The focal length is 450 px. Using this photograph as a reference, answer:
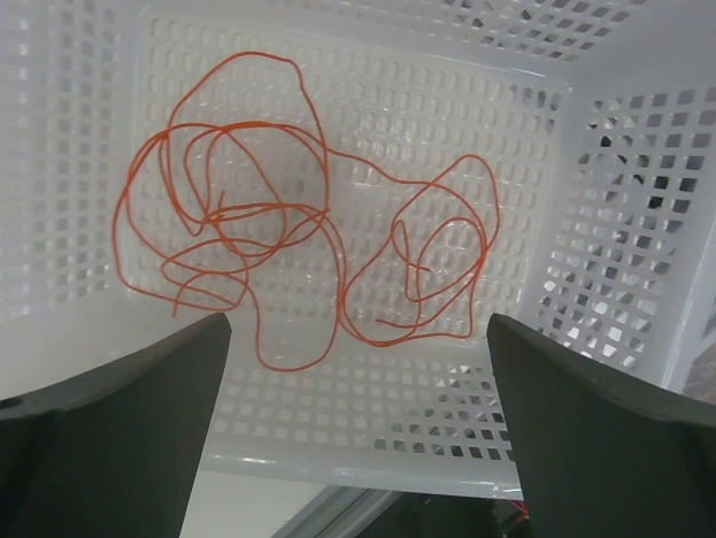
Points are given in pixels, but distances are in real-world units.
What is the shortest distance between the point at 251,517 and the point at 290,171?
265mm

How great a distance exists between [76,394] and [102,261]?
0.219 meters

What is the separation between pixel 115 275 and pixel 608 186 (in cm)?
30.6

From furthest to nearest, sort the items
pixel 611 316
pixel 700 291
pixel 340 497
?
pixel 340 497 > pixel 611 316 > pixel 700 291

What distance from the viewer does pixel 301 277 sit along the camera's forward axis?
298mm

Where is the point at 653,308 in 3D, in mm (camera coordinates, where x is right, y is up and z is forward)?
(152, -20, 228)

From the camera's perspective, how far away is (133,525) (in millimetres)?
89

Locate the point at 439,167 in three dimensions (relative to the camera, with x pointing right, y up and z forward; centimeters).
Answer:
(5.2, 6.5, 28.8)

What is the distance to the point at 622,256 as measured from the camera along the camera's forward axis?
0.257 meters

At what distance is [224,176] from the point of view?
0.282 meters

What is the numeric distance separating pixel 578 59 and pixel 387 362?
0.219 m

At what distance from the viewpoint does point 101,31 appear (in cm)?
23.6

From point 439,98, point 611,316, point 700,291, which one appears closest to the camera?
point 700,291

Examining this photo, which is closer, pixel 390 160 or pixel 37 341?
pixel 37 341

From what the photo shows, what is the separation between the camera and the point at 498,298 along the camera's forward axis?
1.015 feet

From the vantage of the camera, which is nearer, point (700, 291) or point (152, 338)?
point (700, 291)

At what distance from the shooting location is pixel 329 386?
27.2cm

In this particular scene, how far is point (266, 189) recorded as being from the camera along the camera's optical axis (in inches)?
11.21

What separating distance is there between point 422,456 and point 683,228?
17.2 cm

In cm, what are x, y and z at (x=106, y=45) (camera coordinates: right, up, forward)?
(-13.6, 12.1, 24.1)

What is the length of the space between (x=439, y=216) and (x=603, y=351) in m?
0.126

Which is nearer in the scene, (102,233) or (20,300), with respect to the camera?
(20,300)

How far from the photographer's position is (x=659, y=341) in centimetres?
22.4
